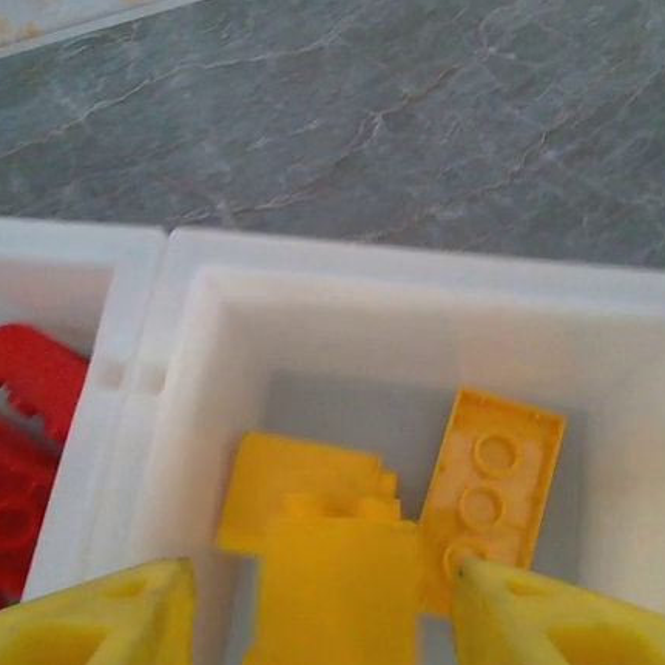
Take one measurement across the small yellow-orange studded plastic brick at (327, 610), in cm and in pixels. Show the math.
True span ≈ 3.0 cm
Endpoints: (258, 606), (415, 617)
Span in the image = √((415 − 258)² + (617 − 606)²) = 157 px
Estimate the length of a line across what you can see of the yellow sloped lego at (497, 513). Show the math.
True span ≈ 3.1 cm
Endpoints: (428, 494), (539, 526)
Span in the image = √((539 − 428)² + (526 − 494)²) = 116 px
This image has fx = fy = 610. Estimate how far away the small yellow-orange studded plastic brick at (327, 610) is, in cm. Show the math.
Depth = focal length × true span / span in the image = 610 × 3.0 / 157 = 11.7 cm
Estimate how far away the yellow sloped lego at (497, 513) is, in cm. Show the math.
Depth = focal length × true span / span in the image = 610 × 3.1 / 116 = 16.3 cm
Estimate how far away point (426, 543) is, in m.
0.169
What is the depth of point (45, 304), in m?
0.164
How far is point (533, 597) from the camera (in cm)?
7.7
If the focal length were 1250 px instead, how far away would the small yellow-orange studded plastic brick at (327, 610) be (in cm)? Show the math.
Depth = focal length × true span / span in the image = 1250 × 3.0 / 157 = 23.9 cm
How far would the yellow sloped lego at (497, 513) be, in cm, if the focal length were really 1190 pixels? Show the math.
Depth = focal length × true span / span in the image = 1190 × 3.1 / 116 = 31.8 cm
